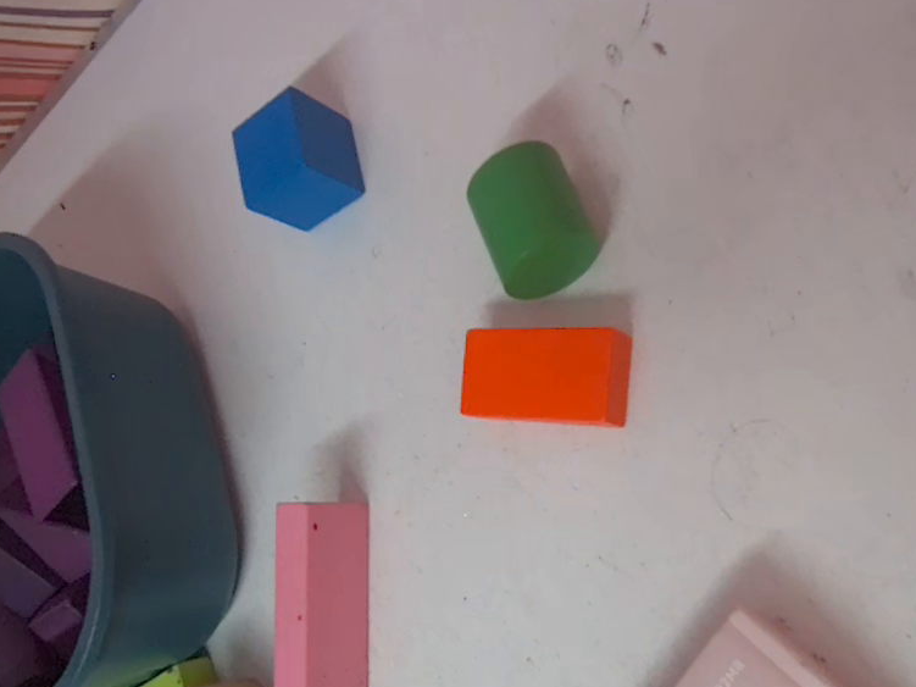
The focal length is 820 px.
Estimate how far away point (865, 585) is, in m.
0.20
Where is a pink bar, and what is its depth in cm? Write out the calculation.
Location: (323, 530)
Endpoints: (275, 605), (367, 606)
Span in the image = sqrt((367 - 275)**2 + (606 - 605)**2) = 92 px
Real span ~ 3.0 cm
Distance from the camera = focal length * real span / span in the image = 820 * 3.0 / 92 = 26.7 cm
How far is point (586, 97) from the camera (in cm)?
25.3
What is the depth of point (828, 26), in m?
0.22
